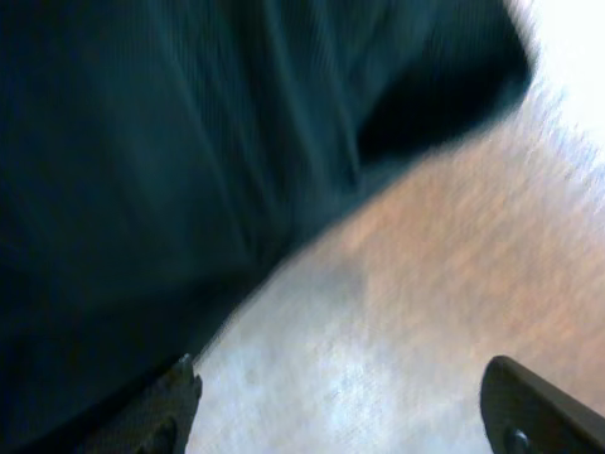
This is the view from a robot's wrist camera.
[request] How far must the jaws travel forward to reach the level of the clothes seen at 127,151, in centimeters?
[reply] Ignoring sideways offset, the clothes seen at 127,151 is ahead of the fingertips along the approach axis by 3.1 centimeters.
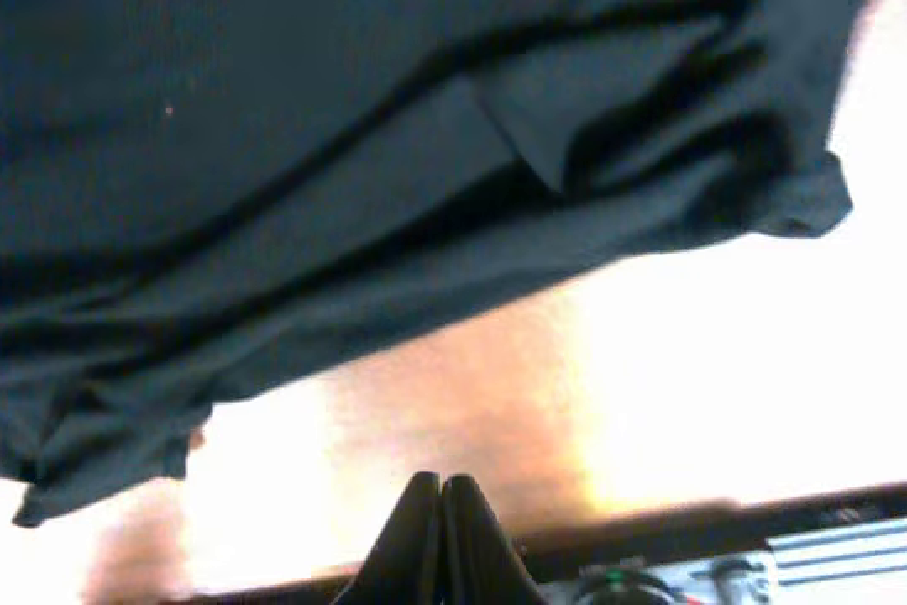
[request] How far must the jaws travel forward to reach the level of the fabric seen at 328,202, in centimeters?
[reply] Ignoring sideways offset, the fabric seen at 328,202 is ahead of the fingertips along the approach axis by 18.4 centimeters.
